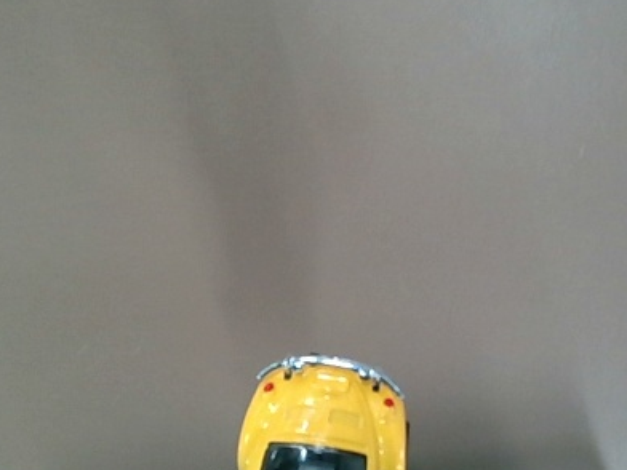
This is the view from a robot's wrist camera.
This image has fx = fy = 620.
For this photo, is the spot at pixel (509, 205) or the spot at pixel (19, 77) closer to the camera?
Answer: The spot at pixel (509, 205).
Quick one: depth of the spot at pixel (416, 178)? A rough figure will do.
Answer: 13 inches.
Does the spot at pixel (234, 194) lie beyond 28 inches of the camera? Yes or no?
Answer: No.
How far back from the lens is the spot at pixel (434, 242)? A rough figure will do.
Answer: 13 inches.
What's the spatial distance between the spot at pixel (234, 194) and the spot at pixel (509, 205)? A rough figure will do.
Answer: 6 inches.
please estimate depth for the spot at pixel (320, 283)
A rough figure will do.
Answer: 13 inches.
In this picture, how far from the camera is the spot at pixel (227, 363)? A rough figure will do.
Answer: 14 inches.
